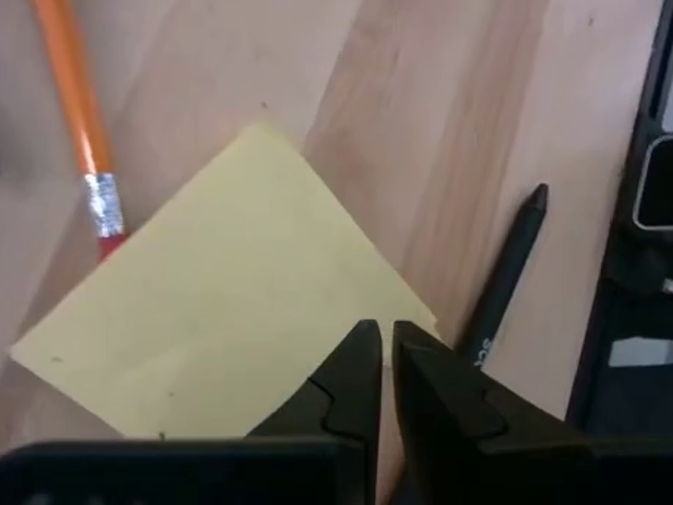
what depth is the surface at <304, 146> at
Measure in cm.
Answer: about 14.1 cm
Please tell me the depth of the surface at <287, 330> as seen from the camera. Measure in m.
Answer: about 0.135 m
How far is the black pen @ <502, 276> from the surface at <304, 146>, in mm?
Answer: about 85 mm
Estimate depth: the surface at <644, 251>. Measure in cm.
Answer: about 19.5 cm
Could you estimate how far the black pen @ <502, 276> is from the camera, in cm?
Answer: about 17.1 cm
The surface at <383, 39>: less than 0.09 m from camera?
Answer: no
